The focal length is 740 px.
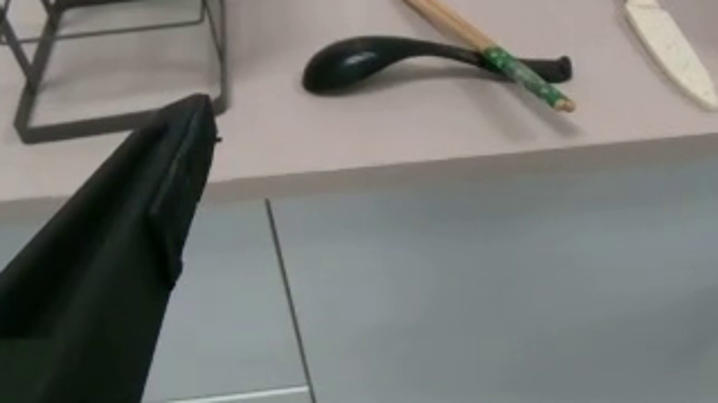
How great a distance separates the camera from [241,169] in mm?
407

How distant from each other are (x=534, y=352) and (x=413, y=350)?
98mm

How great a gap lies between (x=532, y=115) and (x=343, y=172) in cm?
11.5

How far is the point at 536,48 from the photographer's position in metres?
0.467

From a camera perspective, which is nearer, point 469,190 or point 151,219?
point 151,219

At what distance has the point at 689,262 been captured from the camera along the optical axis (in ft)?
1.639

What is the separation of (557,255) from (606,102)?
113mm

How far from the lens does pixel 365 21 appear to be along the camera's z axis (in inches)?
19.83

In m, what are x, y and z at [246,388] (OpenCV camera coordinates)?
(-0.082, 0.139, 0.572)

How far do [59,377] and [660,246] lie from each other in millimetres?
468

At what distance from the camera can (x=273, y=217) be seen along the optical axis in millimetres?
437

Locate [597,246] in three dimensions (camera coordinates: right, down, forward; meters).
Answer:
(0.159, 0.030, 0.479)

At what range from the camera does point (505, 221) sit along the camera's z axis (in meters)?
0.452

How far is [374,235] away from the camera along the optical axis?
0.453 m

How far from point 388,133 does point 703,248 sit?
0.802ft

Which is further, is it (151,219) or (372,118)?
(372,118)

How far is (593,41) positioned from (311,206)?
21.4 cm

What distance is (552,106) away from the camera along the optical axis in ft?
1.288

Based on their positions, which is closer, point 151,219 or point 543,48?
point 151,219

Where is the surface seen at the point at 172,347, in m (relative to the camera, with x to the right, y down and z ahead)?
(-0.127, 0.100, 0.531)

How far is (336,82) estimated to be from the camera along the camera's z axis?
0.442 metres
